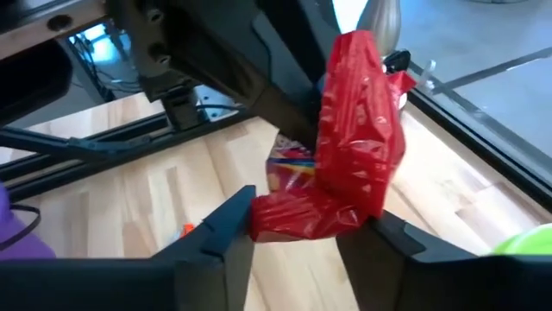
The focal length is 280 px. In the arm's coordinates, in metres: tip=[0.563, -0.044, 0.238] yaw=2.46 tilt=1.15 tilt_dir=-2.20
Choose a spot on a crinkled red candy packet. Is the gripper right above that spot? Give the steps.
Crinkled red candy packet: pixel (329, 188)
Where the gripper would land: (301, 201)
Gap right in the picture ≈ 0.008 m
Gap up in the picture ≈ -0.016 m (measured in the arm's xy plane; from this camera angle, the point appears above the landing spot)
Picture right, in the arm's axes = (cos(yaw), sin(yaw)) = (cos(2.46), sin(2.46)) = (-0.777, 0.630)
Picture up, in the arm's axes = (-sin(yaw), cos(yaw)) = (-0.630, -0.777)
Move = gap right · picture right + gap up · picture up = 0.008 · (-0.777, 0.630) + (-0.016) · (-0.630, -0.777) = (0.004, 0.017) m
Target = tip + move = (0.563, -0.044) + (0.004, 0.017) = (0.567, -0.027) m
Distance to move = √(0.004² + 0.017²) = 0.017 m
Lined up (within 0.02 m)? 0.017 < 0.02, so yes
